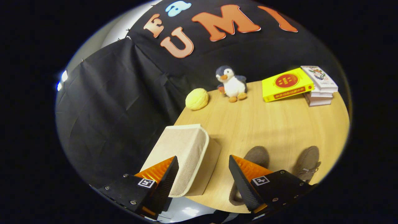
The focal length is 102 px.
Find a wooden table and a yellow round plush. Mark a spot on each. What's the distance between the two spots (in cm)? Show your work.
Wooden table: at (273, 124), depth ≈ 33.6 cm
Yellow round plush: at (196, 99), depth ≈ 66.6 cm
Offset across the image ≈ 36.2 cm
Depth offset = 66.6 − 33.6 = 33.0 cm
Straight-line distance = √(offset across the image² + depth offset²) = √(36.2² + 33.0²) = 49.0 cm
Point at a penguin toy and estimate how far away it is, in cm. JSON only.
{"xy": [232, 83], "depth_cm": 54.1}
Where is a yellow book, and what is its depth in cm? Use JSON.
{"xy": [286, 84], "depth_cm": 32.5}
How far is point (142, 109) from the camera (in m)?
0.88
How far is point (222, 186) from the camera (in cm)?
27.7
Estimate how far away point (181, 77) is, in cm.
103.1
